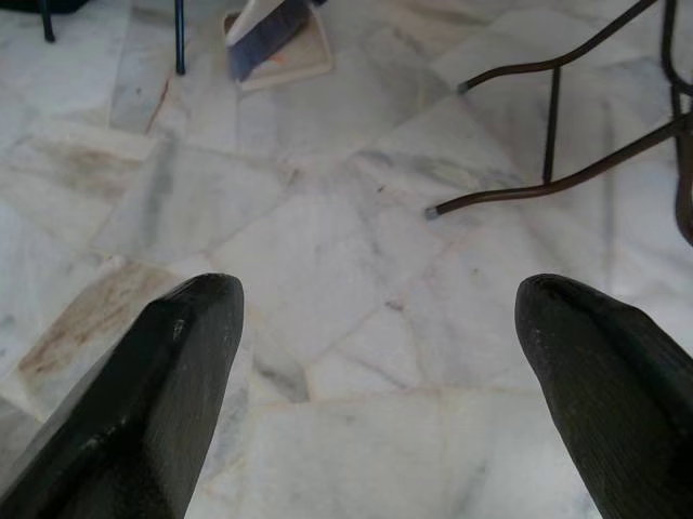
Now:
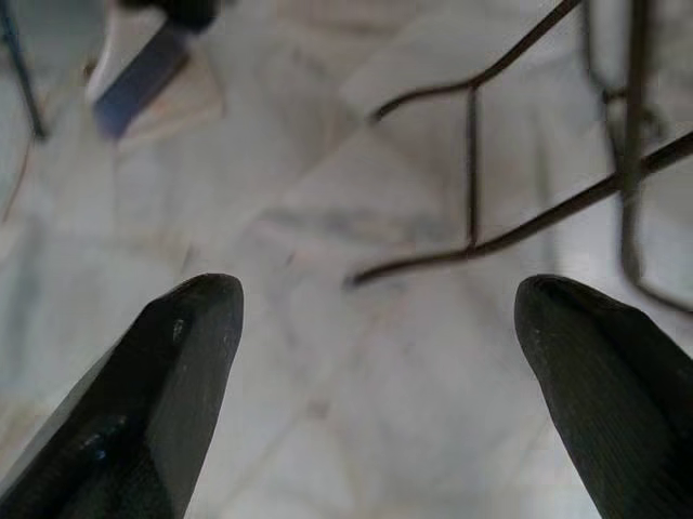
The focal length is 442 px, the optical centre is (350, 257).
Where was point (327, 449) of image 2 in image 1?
[402, 336]
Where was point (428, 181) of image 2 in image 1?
[505, 143]
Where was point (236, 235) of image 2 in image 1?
[336, 165]
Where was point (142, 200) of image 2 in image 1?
[259, 129]
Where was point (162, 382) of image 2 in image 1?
on the gripper
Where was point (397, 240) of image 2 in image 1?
[474, 186]
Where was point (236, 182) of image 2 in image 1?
[339, 124]
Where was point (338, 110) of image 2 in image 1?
[430, 80]
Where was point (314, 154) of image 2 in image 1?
[407, 110]
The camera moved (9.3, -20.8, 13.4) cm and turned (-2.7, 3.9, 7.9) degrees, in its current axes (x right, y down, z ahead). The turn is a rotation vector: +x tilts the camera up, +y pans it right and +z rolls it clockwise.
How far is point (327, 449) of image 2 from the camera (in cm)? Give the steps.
In image 1: (402, 336)
Lens distortion: small
With the camera's turn undone = (402, 336) rotated by (2.7, -3.9, -7.9) degrees = (380, 309)
Parallax in y = 309 − 449 = -140 px
Pixels from centre = 309 − 257 = 52 px
Depth = (focal length × move down − pixels from centre × move ahead) / parallax = (442 × (-20.8) − 52 × 13.4) / (-140) = (-9193.6 − 696.8) / (-140) = -9890.4 / (-140) = 70.6 cm
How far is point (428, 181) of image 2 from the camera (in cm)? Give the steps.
In image 1: (505, 143)
Lens distortion: small
With the camera's turn undone = (505, 143) rotated by (2.7, -3.9, -7.9) degrees = (456, 105)
Parallax in y = 105 − 181 = -76 px
Pixels from centre = 105 − 257 = -152 px
Depth = (focal length × move down − pixels from centre × move ahead) / parallax = (442 × (-20.8) − (-152) × 13.4) / (-76) = (-9193.6 − (-2036.8)) / (-76) = -7156.8 / (-76) = 94.2 cm
